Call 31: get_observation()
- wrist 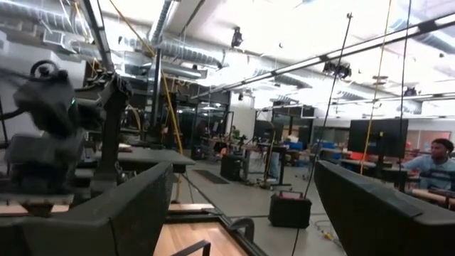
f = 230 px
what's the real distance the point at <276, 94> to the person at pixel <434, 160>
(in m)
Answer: 3.10
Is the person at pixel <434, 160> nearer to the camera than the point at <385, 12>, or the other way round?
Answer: person at pixel <434, 160>
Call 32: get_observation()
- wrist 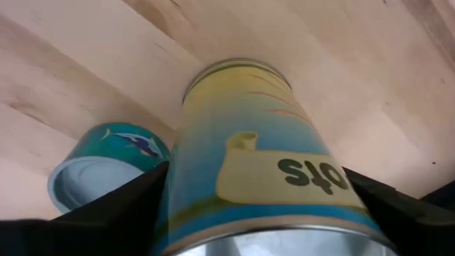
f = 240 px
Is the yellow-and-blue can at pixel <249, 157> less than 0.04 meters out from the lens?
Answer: Nope.
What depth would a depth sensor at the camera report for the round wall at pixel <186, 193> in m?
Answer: 0.06
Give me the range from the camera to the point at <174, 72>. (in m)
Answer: 0.12
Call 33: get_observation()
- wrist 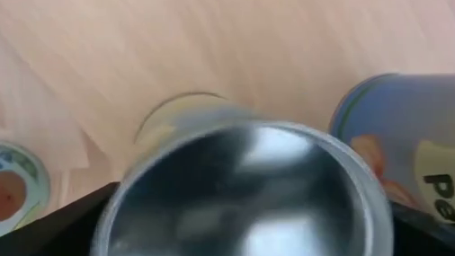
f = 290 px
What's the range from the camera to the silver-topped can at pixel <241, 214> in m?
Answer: 0.07
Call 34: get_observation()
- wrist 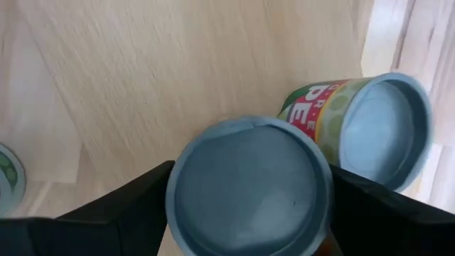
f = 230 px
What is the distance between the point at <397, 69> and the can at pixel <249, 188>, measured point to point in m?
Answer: 0.25
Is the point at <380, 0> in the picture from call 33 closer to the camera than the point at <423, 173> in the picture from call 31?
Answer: Yep.
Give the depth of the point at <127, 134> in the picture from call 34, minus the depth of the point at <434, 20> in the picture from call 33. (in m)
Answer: -0.04
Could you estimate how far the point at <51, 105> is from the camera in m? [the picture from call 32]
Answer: 0.13
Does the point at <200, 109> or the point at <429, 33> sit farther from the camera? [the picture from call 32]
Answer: point at <429, 33>
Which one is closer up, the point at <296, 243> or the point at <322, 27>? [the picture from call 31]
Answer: point at <296, 243>
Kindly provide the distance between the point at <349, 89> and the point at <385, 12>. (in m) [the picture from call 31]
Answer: 2.09
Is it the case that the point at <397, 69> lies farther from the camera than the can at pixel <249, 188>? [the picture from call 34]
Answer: Yep.
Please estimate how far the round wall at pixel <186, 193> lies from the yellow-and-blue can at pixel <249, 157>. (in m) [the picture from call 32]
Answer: 0.02
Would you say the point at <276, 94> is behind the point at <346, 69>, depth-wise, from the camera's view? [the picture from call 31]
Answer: Yep.
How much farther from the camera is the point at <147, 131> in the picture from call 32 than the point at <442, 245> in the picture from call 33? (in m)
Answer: 0.07
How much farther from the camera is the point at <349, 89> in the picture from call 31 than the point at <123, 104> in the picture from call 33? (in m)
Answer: 4.70
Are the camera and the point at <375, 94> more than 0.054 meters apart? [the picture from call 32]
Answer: Yep.
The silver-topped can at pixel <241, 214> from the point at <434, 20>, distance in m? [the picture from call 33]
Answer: 0.17
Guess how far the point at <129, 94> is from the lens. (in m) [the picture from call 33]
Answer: 0.14
